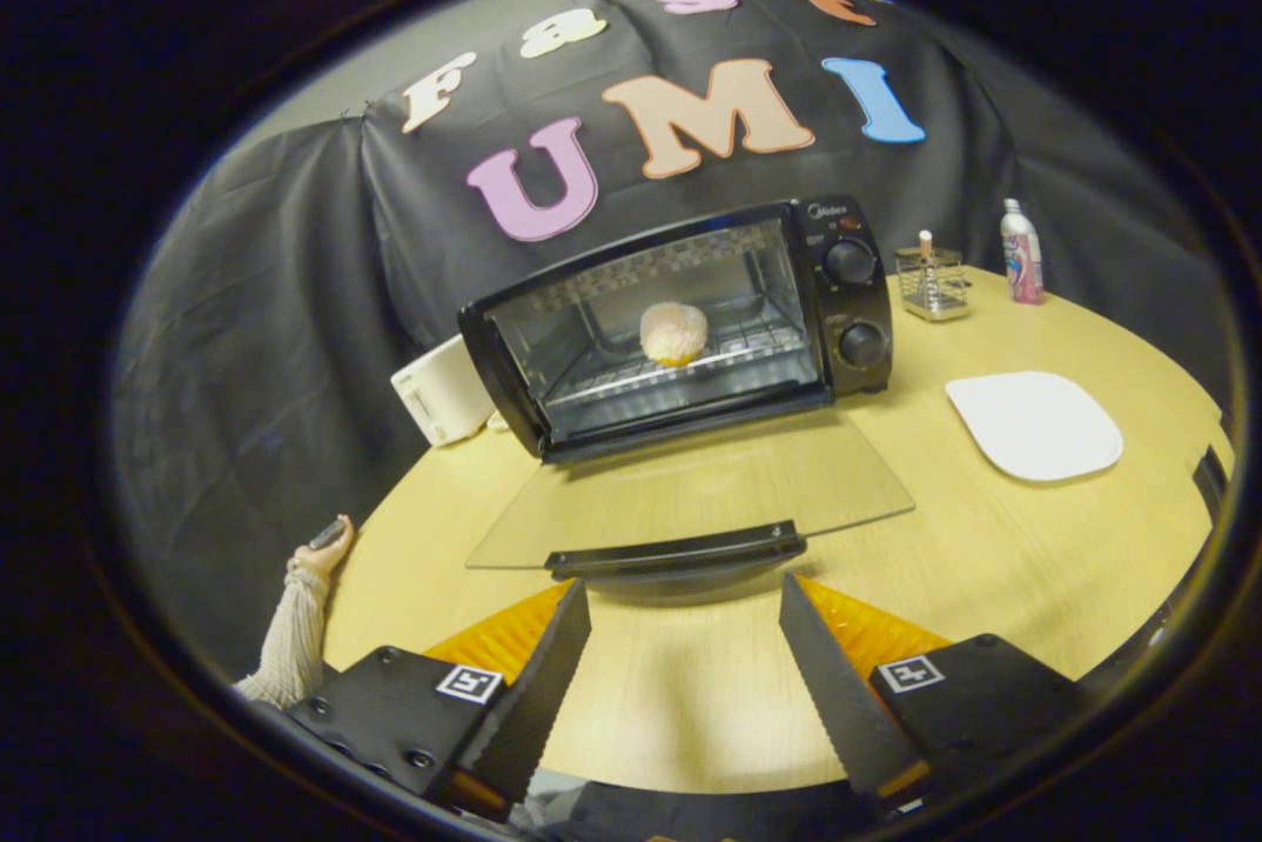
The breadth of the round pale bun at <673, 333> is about 5.8 centimeters.
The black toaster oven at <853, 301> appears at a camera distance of 25.8 centimeters.
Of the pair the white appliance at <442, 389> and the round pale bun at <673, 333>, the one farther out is the white appliance.
